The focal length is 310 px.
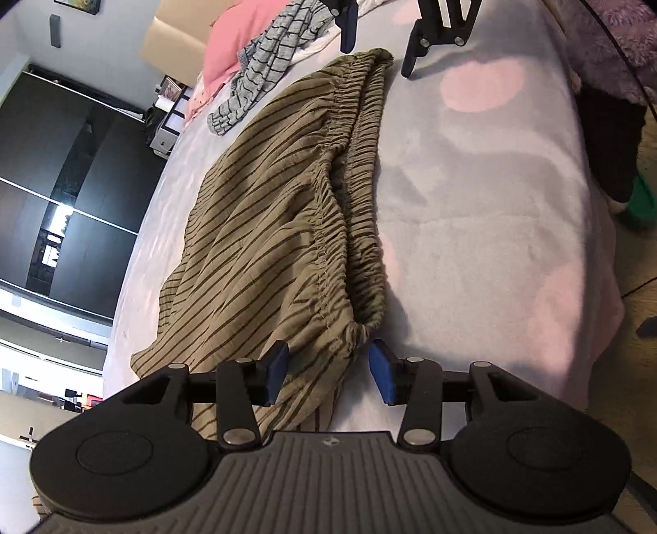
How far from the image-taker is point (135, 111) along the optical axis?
6.399 ft

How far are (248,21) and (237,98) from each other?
1.677 ft

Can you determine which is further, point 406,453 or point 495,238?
point 495,238

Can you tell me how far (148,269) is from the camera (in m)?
0.680

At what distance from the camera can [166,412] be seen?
6.4 centimetres

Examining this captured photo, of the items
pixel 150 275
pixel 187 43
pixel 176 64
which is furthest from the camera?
pixel 176 64

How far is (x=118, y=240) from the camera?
2012 mm

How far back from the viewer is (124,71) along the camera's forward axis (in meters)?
1.467

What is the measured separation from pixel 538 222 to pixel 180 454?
152mm

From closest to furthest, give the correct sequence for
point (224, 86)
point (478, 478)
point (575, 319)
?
point (478, 478)
point (575, 319)
point (224, 86)

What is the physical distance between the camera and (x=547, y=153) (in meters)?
0.112

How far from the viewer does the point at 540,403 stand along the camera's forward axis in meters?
0.061

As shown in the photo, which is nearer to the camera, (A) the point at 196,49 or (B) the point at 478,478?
(B) the point at 478,478

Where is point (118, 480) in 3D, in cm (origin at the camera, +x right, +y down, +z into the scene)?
(-4.1, 3.9, 3.8)

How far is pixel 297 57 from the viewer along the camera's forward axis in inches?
15.62

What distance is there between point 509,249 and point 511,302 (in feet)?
0.079

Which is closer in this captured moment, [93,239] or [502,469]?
[502,469]

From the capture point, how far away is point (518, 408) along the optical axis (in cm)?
6.1

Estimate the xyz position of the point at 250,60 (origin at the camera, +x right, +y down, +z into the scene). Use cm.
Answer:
(-16.2, -43.3, 49.3)

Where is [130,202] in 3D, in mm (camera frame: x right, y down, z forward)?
(-1600, -579, 2028)

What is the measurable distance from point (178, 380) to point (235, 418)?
0.030 metres

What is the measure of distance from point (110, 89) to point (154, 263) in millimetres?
2287

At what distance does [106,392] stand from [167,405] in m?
1.330
